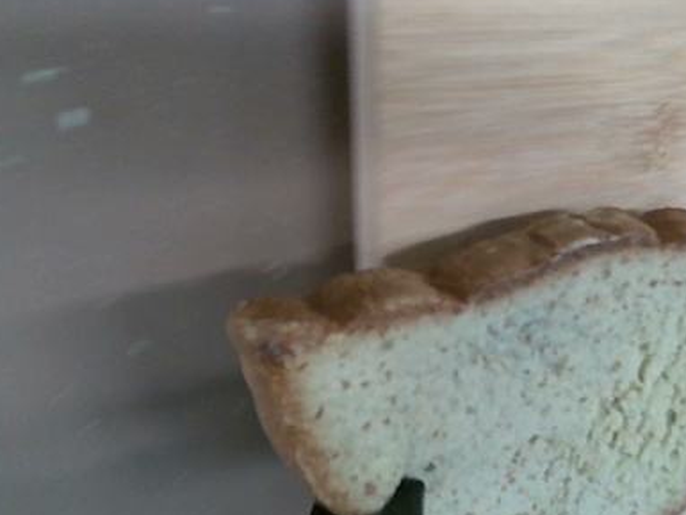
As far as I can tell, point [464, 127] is 16.1 centimeters from the camera.
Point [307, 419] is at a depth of 12.9 centimeters.
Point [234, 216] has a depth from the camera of 16.8 centimeters.
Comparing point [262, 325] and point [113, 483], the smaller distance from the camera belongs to point [262, 325].
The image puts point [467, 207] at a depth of 16.8 centimeters.
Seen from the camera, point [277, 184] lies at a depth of 16.8 centimeters.
